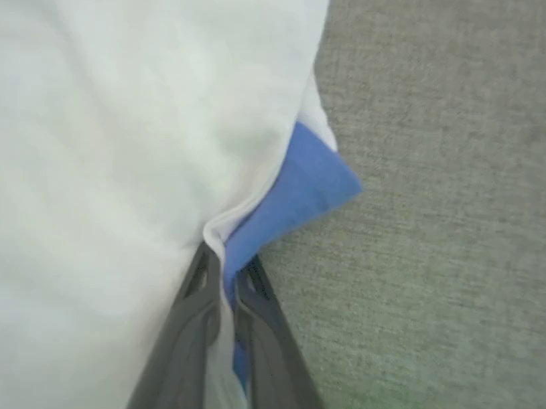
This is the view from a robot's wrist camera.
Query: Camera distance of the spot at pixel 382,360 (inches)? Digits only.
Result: 3.6
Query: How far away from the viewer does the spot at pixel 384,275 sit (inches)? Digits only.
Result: 3.7
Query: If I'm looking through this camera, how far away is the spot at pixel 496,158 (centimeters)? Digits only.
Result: 9.8
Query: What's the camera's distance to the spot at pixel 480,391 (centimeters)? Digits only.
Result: 9.1
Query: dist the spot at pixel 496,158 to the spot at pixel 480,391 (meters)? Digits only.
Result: 0.061
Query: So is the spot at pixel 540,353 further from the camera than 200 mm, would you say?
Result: Nope
